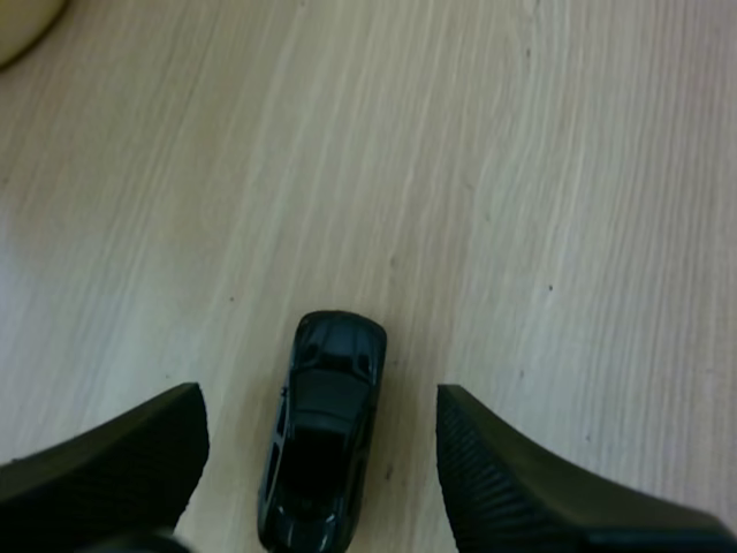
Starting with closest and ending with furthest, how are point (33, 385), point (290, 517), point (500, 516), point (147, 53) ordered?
point (500, 516) < point (290, 517) < point (33, 385) < point (147, 53)

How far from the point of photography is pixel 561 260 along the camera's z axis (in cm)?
15.0

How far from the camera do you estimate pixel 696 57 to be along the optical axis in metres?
0.165

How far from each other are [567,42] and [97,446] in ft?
0.625

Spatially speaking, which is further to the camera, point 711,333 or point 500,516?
point 711,333

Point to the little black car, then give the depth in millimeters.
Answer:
(326, 445), 115 millimeters

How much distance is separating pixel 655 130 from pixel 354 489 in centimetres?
15.8

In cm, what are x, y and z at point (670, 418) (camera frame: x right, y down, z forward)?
(9.6, 4.4, 14.2)

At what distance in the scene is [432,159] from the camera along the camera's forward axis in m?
0.156

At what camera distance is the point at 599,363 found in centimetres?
14.4

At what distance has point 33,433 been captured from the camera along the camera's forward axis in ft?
0.452

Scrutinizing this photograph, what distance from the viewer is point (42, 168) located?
6.03 inches

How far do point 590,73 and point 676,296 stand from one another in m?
0.086

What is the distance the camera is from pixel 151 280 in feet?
0.482

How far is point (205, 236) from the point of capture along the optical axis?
0.150 m

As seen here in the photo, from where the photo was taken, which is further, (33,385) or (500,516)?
(33,385)

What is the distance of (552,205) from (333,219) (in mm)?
75

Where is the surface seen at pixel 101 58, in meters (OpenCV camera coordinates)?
(-0.098, -0.081, 0.161)
